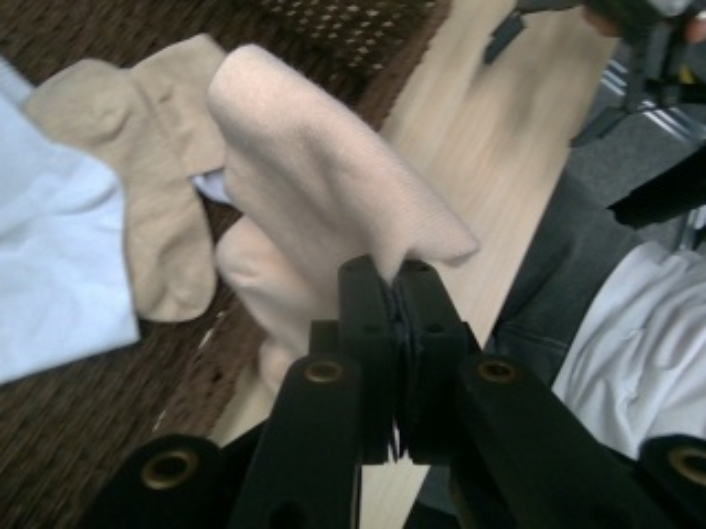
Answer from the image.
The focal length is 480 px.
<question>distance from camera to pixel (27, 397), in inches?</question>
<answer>About 11 inches.</answer>
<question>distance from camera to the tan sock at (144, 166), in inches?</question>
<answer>About 11 inches.</answer>
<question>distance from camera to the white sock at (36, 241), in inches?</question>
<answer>About 11 inches.</answer>
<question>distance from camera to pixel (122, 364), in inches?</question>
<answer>About 11 inches.</answer>
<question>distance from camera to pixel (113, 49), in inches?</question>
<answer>About 12 inches.</answer>
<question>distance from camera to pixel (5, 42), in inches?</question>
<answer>About 11 inches.</answer>
